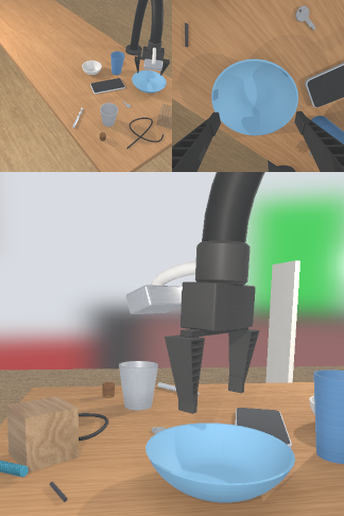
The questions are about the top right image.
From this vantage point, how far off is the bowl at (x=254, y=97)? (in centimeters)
~19.8 cm
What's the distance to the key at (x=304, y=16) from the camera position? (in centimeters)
~14.7 cm
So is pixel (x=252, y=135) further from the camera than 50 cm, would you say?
no
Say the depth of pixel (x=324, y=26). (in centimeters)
~15.5 cm
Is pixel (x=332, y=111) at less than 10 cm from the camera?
no
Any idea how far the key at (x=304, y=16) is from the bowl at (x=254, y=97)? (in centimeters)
~16.9 cm
